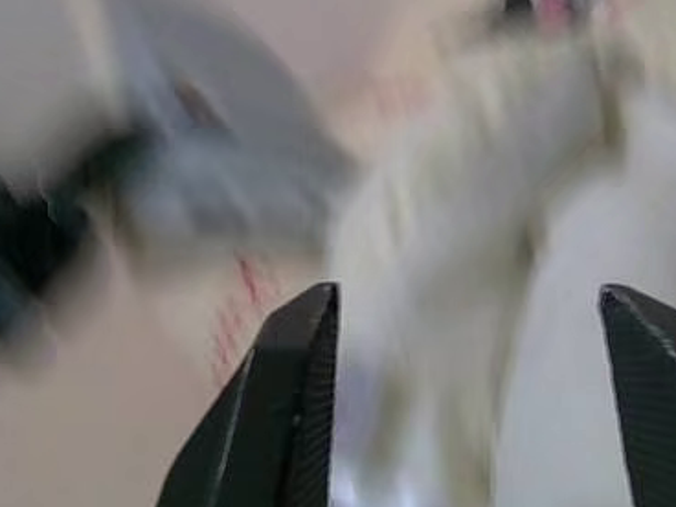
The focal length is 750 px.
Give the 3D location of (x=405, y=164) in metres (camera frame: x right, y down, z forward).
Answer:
(0.032, -0.042, 0.348)

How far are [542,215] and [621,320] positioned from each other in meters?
0.219

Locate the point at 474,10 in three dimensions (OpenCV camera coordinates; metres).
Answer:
(0.152, -0.272, 0.804)

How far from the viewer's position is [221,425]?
0.268 ft

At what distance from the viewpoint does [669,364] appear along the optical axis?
86mm

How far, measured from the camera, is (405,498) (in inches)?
8.93

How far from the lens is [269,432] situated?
0.262 feet

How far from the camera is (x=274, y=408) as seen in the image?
0.271 feet

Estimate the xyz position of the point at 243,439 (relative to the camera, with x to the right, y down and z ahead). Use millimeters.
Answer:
(-10, 19, 79)

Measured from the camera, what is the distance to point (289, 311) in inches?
4.09

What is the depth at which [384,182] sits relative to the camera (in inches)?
13.56

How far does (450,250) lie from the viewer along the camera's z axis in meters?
0.297

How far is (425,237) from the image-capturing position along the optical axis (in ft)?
0.996
